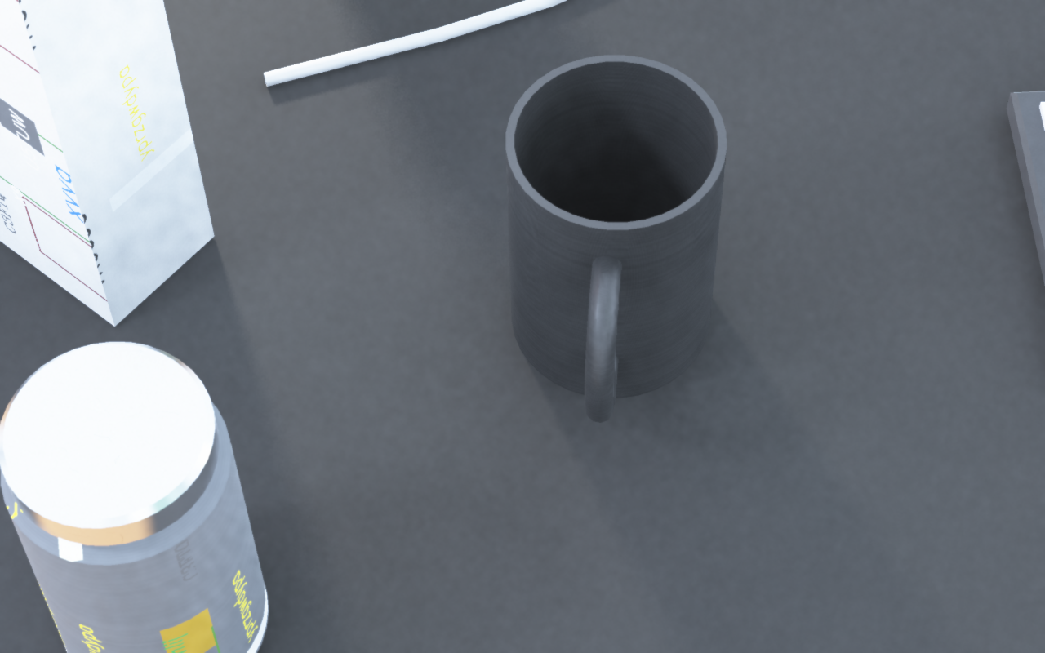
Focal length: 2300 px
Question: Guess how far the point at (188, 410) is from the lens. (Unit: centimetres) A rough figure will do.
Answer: 69 cm

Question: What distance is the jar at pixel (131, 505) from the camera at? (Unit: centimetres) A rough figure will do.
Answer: 68 cm

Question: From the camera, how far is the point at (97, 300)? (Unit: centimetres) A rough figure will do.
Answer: 86 cm

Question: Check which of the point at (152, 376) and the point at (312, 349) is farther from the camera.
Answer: the point at (312, 349)

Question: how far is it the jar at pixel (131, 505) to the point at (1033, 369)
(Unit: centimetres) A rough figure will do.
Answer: 35 cm

